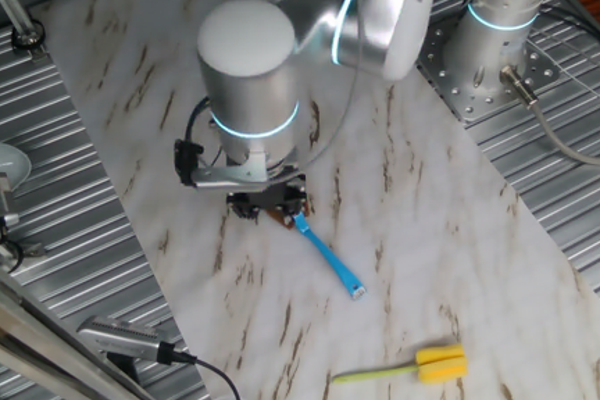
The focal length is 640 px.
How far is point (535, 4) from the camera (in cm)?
104.7
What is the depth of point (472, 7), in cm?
109.1
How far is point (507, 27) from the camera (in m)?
1.077
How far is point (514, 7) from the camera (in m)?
1.036
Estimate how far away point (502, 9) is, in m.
1.044
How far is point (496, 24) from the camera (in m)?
1.077
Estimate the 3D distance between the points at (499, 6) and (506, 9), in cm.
1.2
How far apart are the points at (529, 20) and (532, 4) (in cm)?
4.3
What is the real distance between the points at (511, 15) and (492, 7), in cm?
3.5
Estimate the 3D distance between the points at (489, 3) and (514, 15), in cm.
4.7
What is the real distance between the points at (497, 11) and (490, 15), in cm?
1.7
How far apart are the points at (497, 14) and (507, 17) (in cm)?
1.7
